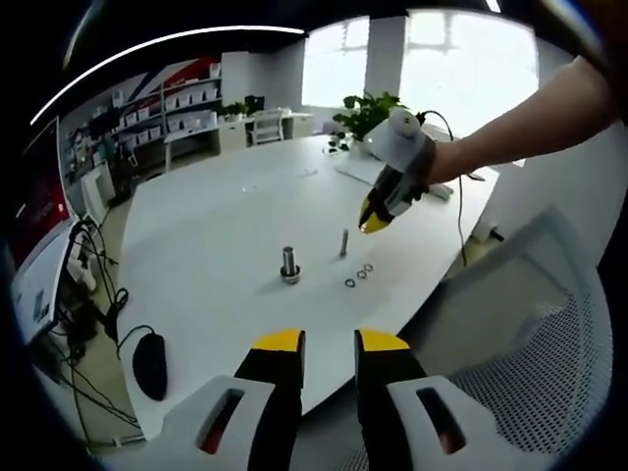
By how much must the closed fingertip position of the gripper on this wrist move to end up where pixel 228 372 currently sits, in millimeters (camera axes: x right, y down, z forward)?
(-135, 138, 99)

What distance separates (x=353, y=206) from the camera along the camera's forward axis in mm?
587

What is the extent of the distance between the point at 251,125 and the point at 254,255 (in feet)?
10.451

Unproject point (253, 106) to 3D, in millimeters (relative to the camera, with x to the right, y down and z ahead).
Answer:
(-1393, -2538, 3242)

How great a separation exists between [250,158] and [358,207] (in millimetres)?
670

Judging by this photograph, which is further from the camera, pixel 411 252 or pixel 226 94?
pixel 226 94

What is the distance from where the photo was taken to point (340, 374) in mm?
239

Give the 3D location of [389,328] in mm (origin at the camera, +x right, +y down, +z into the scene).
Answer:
(100, 143, 298)

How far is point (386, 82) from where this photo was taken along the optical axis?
2282mm

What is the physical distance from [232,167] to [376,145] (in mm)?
800

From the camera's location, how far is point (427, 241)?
1.560ft

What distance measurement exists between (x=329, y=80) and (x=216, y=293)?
14.467ft

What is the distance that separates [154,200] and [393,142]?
0.843m

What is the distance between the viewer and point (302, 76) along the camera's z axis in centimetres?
368.7

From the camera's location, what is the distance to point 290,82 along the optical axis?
13.154 ft

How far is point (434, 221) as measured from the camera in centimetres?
55.6

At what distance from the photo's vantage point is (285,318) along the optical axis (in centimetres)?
30.6

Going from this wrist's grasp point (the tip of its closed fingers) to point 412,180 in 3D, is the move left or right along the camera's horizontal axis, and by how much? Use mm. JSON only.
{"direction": "right", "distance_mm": 120}

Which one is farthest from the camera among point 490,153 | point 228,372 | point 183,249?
point 183,249

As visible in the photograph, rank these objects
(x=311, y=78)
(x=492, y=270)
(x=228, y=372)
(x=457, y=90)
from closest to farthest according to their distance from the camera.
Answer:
(x=228, y=372), (x=492, y=270), (x=457, y=90), (x=311, y=78)

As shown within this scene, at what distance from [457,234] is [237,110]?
353.4cm

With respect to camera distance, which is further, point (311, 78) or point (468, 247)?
point (311, 78)

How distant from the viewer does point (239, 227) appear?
19.14 inches

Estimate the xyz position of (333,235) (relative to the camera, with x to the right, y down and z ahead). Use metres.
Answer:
(0.016, -0.005, 0.475)

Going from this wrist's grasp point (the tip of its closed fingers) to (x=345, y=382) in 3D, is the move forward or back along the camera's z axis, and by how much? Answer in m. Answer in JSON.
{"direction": "forward", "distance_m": 0.106}

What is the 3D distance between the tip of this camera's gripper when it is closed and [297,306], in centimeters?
21.5

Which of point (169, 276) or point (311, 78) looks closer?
point (169, 276)
